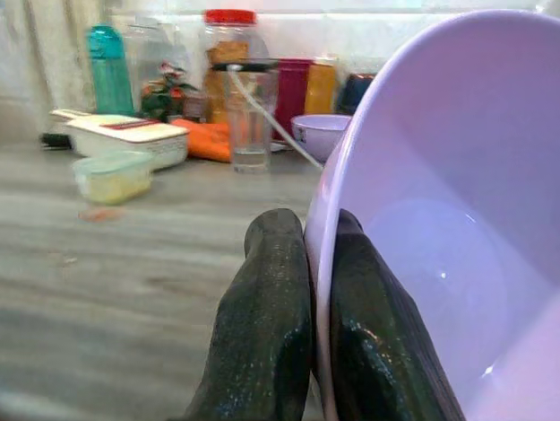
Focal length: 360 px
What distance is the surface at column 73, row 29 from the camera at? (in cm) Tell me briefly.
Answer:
Somewhere near 86.2 centimeters.
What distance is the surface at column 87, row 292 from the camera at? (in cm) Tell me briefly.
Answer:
Somewhere near 27.6 centimeters.
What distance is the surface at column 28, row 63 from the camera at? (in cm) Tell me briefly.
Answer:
Somewhere near 92.8 centimeters.
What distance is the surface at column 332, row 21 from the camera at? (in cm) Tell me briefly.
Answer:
Somewhere near 73.3 centimeters.
